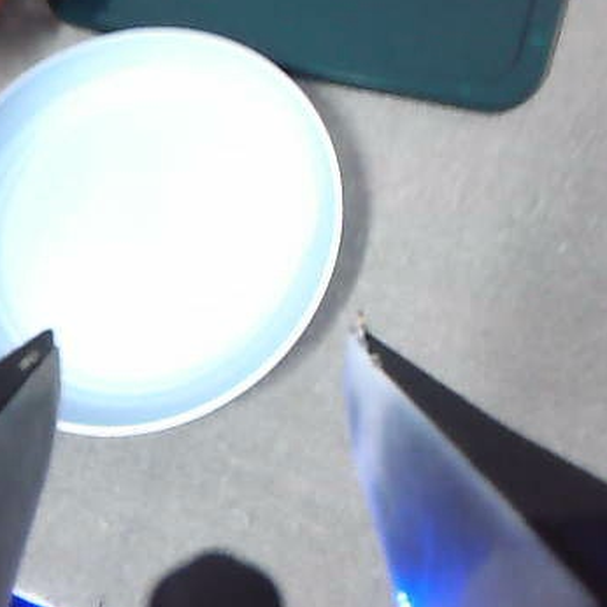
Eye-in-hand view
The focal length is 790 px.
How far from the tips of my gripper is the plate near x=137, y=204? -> It measures 27.2 cm.
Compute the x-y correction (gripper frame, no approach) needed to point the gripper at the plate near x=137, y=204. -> The gripper should go 3.3 cm left and 7.3 cm down.
